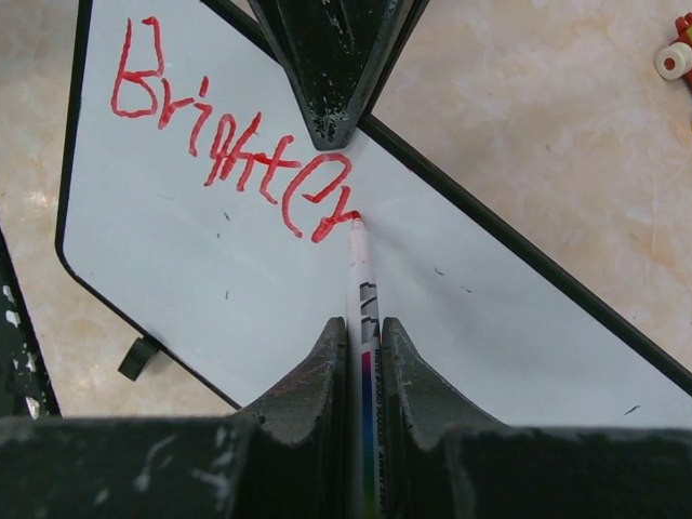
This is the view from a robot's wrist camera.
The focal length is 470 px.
| depth order the spot at pixel (202, 270) vs the spot at pixel (513, 172) - farther | the spot at pixel (513, 172) |
| the spot at pixel (393, 227) z-depth | 0.180 meters |
| the spot at pixel (199, 188) range from camera | 0.216 meters |
| farther item, the spot at pixel (674, 283) vs the spot at pixel (244, 39) | the spot at pixel (674, 283) |
